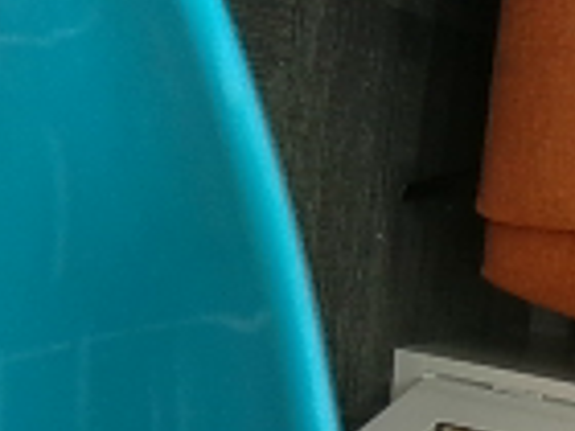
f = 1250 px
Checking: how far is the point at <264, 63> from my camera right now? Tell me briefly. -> Measured from the camera, the point at <264, 63> is 164.6 cm away.
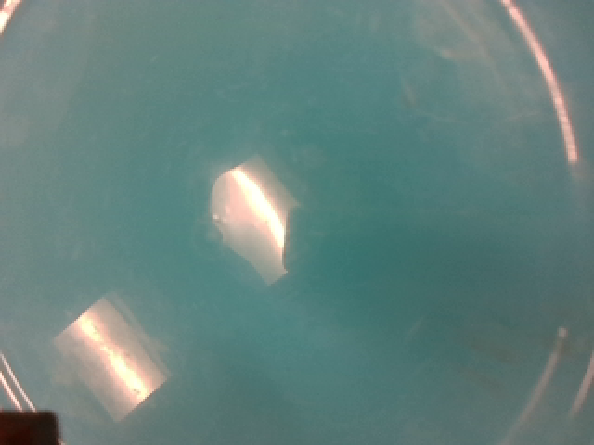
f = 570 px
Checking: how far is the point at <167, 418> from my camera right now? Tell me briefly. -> Measured from the camera, the point at <167, 418> is 13.8 cm away.
